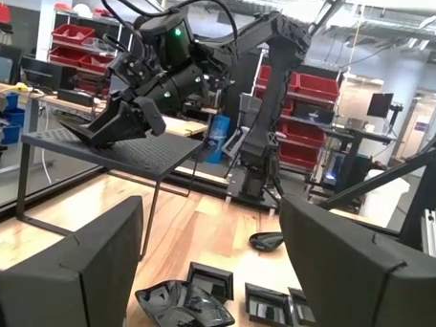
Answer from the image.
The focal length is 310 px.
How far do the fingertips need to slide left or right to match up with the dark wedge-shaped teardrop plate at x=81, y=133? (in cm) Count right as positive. -17.1
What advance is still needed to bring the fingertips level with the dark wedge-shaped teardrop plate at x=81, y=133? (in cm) 36.1
